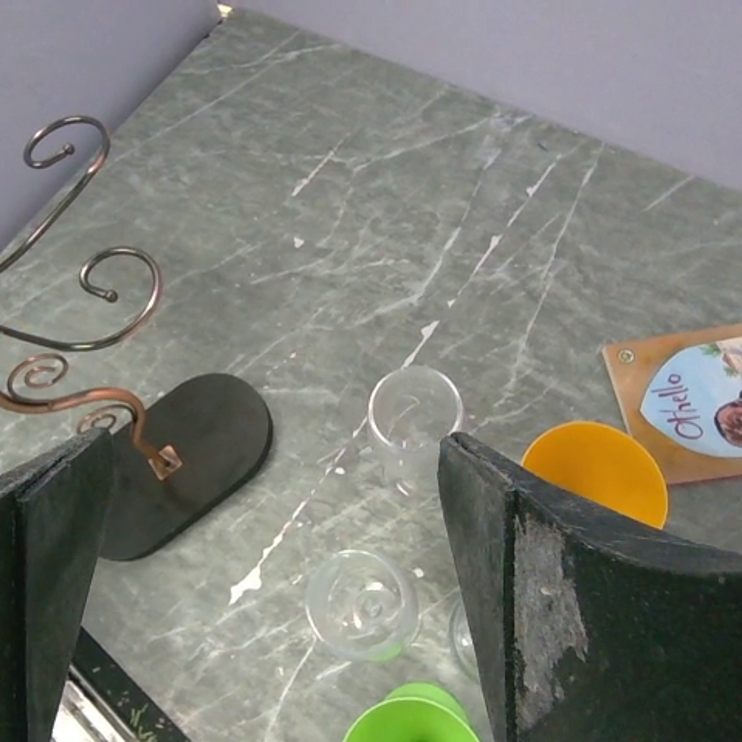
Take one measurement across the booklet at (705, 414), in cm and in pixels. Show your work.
Real size ~ 12.9 cm
Endpoints: (692, 332), (715, 477)
Size in the image = sqrt((715 - 692)**2 + (477 - 332)**2) = 147 px
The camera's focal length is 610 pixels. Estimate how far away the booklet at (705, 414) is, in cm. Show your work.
Depth = focal length * real size / size in the image = 610 * 12.9 / 147 = 53.5 cm
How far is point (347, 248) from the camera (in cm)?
65.4
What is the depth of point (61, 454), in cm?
12.2
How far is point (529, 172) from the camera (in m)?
0.645
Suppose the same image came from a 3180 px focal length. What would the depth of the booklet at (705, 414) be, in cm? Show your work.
Depth = focal length * real size / size in the image = 3180 * 12.9 / 147 = 279.1 cm
